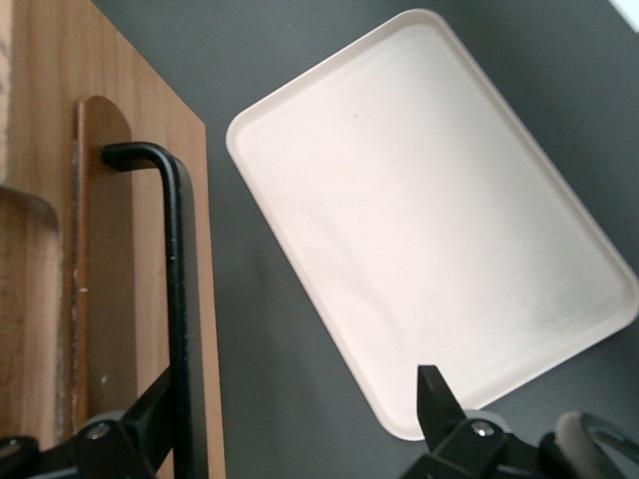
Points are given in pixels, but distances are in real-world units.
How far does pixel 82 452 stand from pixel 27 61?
0.139m

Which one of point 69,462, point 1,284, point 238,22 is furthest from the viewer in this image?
point 238,22

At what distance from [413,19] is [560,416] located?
424mm

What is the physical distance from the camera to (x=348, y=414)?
0.369 m

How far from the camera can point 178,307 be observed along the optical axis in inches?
5.40

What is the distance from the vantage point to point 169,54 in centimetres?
45.0

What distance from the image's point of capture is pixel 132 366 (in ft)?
0.541

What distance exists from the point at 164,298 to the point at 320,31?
14.21 inches

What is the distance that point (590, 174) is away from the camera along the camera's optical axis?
372 millimetres

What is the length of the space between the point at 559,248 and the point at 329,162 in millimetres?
241

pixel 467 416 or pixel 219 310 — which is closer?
pixel 467 416

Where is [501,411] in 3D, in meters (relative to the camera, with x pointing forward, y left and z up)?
(0.352, -0.164, -0.158)

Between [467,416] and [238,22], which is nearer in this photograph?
[467,416]

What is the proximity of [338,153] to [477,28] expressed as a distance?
20.1 cm

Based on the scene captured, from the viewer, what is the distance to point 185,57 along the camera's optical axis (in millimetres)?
447

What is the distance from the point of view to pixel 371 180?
39.8 centimetres

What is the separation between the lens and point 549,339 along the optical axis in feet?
1.166

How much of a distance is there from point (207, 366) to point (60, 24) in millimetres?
184

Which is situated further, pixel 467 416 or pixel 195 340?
pixel 195 340

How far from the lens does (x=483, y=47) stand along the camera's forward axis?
1.324ft

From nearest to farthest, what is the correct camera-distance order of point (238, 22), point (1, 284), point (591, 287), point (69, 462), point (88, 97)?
point (69, 462)
point (1, 284)
point (88, 97)
point (591, 287)
point (238, 22)

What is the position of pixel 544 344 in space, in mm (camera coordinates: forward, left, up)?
(355, -206, -98)

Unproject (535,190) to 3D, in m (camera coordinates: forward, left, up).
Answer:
(0.376, -0.208, 0.049)
